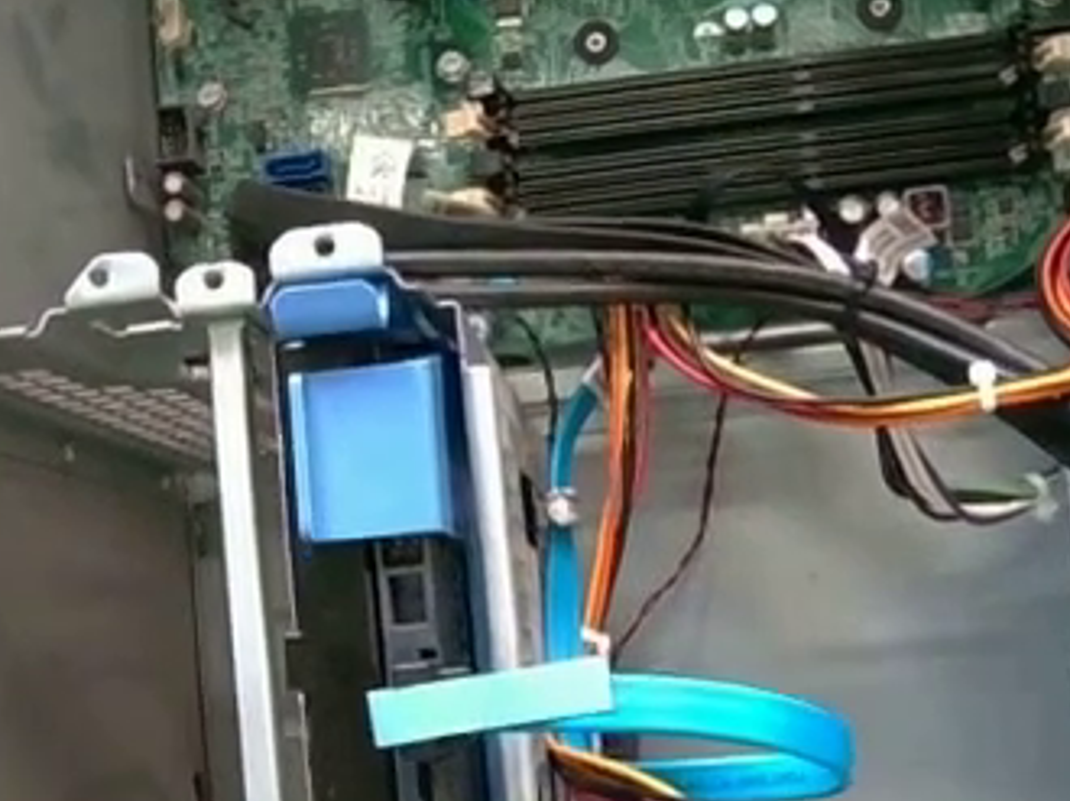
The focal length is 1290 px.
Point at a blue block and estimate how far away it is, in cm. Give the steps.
Location: (371, 471)
Opposite edges: (365, 368), (379, 537)
Apparent span = √((379 - 365)² + (537 - 368)²) = 170 px
Actual span ≈ 2.6 cm
Distance from the camera = focal length × actual span / apparent span = 1290 × 2.6 / 170 = 19.7 cm
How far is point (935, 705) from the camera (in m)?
0.34
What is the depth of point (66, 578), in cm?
27.6
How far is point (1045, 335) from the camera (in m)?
0.33
